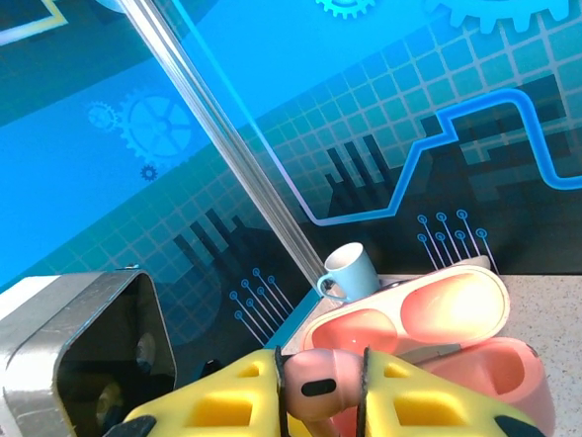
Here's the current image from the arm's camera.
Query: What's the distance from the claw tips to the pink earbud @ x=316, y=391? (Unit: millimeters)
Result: 14 millimeters
